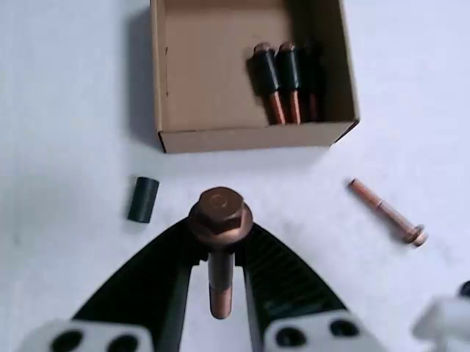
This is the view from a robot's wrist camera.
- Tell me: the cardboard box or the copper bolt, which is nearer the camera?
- the copper bolt
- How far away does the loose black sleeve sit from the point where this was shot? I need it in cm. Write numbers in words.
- twenty-nine centimetres
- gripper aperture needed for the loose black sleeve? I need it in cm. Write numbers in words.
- two centimetres
